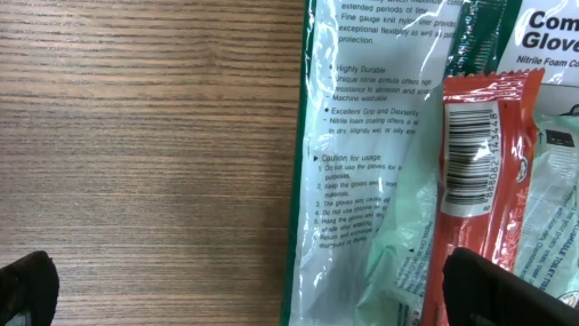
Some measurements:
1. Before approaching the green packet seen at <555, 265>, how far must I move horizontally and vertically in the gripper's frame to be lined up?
0.107m right, then 0.023m down
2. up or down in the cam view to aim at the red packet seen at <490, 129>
up
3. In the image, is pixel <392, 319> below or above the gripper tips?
below
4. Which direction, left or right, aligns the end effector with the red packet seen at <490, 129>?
right
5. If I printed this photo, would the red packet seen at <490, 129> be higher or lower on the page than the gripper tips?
higher
